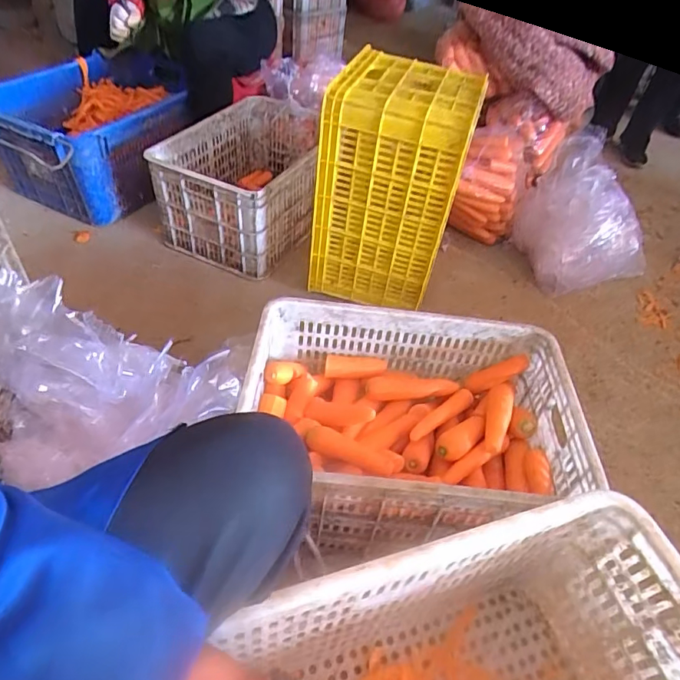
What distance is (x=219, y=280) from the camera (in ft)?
4.46

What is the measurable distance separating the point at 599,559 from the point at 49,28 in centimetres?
287.4

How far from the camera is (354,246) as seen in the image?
45.82 inches

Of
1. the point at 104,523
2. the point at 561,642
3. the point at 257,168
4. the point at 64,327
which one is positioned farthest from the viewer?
the point at 257,168

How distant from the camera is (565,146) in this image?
1450 mm

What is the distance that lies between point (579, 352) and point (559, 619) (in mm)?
735

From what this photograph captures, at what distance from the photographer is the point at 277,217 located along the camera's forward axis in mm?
1287

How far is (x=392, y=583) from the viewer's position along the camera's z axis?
55.2 centimetres

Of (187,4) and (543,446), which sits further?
(187,4)

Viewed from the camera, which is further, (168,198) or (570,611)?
(168,198)

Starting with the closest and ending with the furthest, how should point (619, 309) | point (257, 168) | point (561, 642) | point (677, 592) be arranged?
1. point (677, 592)
2. point (561, 642)
3. point (619, 309)
4. point (257, 168)

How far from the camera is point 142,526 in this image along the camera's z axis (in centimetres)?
38.0

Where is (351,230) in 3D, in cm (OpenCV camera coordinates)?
(2.6, -25.4, 113.9)

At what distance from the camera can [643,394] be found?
4.009 feet

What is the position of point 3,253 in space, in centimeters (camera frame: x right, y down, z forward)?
(-52.7, -13.5, 76.8)

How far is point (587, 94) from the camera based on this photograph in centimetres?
160.8

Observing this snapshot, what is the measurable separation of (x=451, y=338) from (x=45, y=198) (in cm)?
131.2

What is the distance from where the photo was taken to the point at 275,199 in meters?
1.23

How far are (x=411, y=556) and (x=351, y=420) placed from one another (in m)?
0.30

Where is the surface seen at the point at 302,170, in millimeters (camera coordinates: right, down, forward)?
(-99, -448, 1300)

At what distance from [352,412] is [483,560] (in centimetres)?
29.5

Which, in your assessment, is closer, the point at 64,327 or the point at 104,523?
the point at 104,523

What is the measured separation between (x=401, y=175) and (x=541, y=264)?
0.61 meters
